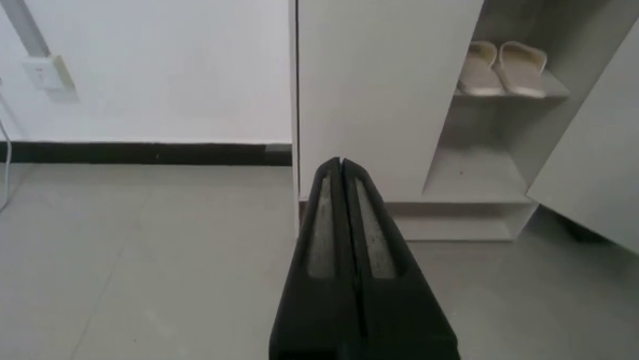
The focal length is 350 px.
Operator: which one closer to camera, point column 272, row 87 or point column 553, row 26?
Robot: point column 553, row 26
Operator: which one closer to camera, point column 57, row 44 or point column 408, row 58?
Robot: point column 408, row 58
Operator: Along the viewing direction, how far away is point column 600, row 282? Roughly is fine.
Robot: approx. 65 cm
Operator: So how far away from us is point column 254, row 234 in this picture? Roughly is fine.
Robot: approx. 69 cm
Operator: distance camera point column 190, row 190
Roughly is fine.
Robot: approx. 77 cm
